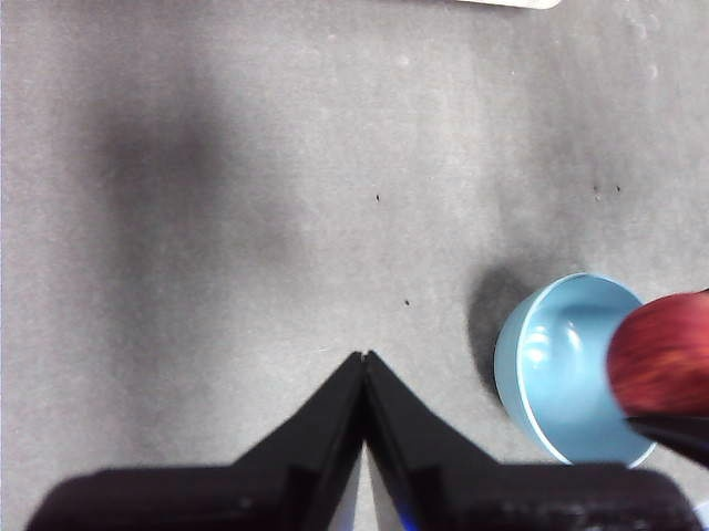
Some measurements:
- the bowl at (559,371) left-right relation to gripper: Right
- forward reach from fingertips to the bowl at (559,371): 21 cm
